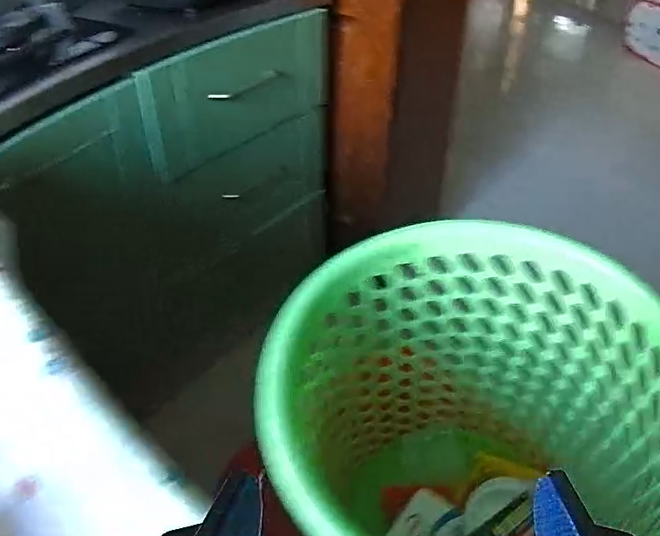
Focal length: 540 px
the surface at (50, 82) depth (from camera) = 25.5 inches
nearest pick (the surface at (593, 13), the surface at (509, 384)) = the surface at (509, 384)
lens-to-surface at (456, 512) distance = 15.2 inches
